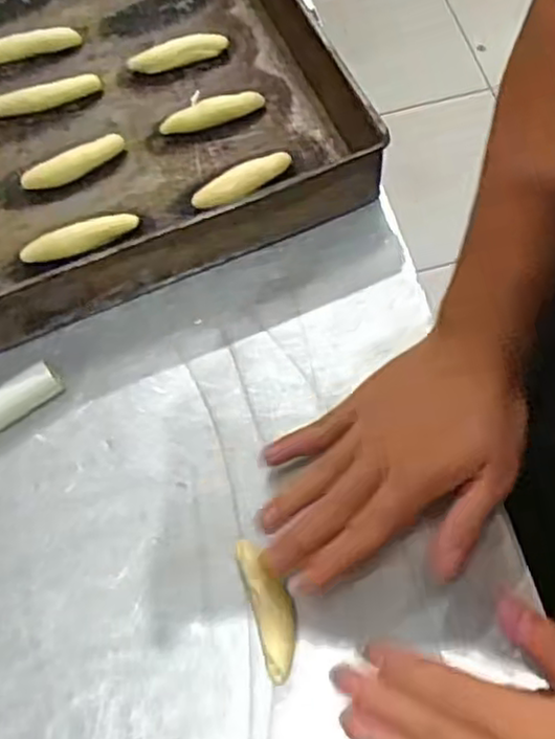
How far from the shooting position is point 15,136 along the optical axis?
21.04 inches

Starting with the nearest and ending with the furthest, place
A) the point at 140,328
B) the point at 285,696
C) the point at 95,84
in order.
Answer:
the point at 285,696
the point at 140,328
the point at 95,84

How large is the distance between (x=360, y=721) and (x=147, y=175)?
0.364m

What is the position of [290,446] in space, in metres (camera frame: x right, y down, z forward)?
(0.008, 0.042, 0.414)

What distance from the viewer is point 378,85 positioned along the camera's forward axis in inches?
71.33

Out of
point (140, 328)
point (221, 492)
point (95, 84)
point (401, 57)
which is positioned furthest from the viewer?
point (401, 57)

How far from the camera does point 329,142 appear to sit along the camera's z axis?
51.1cm

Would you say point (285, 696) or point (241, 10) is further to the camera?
point (241, 10)

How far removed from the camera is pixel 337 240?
0.487 meters

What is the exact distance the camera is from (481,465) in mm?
361

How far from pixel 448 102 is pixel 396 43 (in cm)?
36.1

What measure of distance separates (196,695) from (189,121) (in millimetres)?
365

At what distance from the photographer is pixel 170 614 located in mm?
405

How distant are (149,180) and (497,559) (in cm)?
33.3

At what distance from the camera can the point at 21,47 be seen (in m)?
0.555

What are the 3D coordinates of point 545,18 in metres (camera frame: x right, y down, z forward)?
(0.126, -0.166, 0.334)

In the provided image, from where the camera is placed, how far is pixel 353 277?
1.556 ft

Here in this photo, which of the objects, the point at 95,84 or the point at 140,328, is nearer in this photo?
the point at 140,328

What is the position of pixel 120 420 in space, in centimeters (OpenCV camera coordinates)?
(-9.2, 2.9, 44.8)

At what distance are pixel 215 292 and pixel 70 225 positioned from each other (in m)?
0.105

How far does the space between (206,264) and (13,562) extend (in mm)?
206

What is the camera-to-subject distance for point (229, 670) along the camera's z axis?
39.2cm

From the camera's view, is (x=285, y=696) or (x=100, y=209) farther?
(x=100, y=209)
